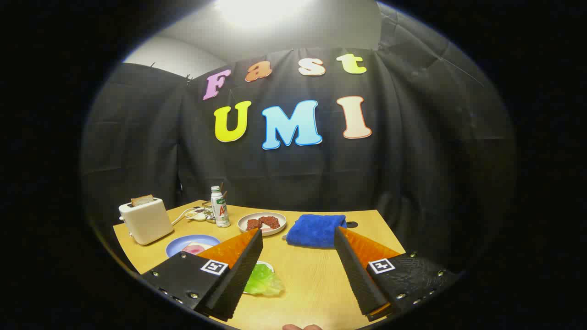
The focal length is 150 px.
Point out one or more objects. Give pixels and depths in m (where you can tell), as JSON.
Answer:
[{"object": "wooden table", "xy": [316, 275], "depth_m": 0.275}, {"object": "small bottle", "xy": [220, 207], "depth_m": 0.544}, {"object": "leafy greens", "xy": [263, 280], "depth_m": 0.228}, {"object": "white toaster", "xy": [145, 221]}, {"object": "folded blue cloth", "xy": [315, 230], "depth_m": 0.427}, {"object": "blue plate", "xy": [183, 245], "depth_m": 0.332}]

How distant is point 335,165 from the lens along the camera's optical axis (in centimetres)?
79.0

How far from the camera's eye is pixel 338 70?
754 millimetres

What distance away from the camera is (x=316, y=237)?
1.312 ft

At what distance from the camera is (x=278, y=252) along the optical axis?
0.395 meters

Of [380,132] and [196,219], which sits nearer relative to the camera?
[196,219]

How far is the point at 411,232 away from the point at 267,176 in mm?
947

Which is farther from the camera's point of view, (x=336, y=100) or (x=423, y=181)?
(x=336, y=100)

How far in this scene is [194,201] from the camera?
1007 millimetres

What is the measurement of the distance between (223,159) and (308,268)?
90.3cm

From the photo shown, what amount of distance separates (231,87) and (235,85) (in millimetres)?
39

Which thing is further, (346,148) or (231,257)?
(346,148)

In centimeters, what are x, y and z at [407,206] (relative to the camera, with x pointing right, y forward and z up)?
(61.7, 65.8, -22.9)

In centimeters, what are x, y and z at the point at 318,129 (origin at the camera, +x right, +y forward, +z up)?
(11.5, 79.6, 26.0)

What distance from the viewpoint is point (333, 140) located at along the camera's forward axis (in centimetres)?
78.3

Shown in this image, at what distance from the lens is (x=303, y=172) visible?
82.4cm

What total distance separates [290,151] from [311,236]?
0.560m

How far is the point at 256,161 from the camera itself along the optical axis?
0.887 metres
